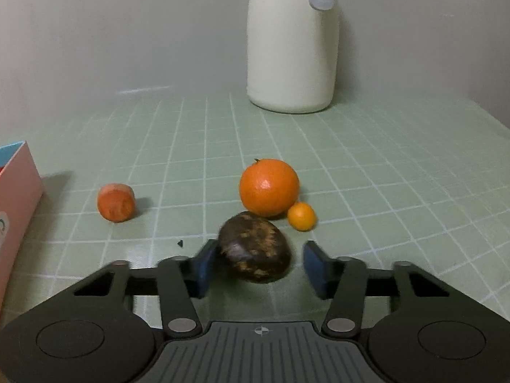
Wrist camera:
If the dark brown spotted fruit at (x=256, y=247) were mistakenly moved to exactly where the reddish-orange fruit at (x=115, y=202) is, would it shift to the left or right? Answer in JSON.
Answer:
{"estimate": "left"}
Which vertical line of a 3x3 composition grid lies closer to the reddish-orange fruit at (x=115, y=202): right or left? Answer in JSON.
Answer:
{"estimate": "left"}
